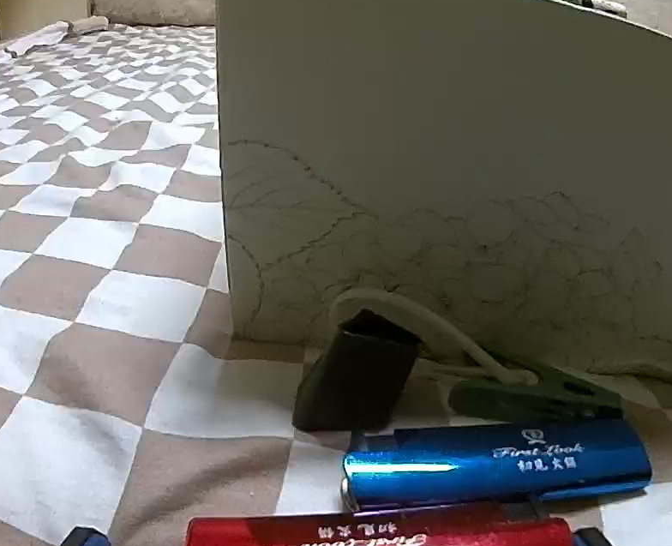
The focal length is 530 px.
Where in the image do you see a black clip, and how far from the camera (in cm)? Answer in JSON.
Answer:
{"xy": [356, 381], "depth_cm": 12.5}

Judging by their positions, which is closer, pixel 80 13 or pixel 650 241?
pixel 650 241

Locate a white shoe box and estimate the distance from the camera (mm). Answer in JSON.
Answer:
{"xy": [509, 139], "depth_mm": 128}

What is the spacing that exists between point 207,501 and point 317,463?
0.090ft

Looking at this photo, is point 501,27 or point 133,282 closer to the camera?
point 501,27

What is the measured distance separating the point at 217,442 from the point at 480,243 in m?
0.088

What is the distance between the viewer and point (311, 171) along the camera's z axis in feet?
0.458

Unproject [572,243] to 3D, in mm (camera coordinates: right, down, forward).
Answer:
(67, -11, 141)

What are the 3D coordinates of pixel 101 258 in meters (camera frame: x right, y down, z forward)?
(-0.093, -0.009, 0.196)

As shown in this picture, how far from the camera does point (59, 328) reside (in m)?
0.153

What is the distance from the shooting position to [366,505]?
0.104 m

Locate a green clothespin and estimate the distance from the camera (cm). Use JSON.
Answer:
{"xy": [535, 397], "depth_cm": 13.4}

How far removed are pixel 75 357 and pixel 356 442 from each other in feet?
0.287

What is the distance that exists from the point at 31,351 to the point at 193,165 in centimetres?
17.5

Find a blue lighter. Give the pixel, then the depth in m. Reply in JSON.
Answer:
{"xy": [497, 466], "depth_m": 0.109}

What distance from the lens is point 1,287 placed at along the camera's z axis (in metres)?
0.169

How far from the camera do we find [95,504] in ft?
0.327

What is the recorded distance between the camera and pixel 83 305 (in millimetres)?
166

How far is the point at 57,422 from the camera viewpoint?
0.387 ft

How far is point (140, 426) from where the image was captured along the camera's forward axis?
121 millimetres
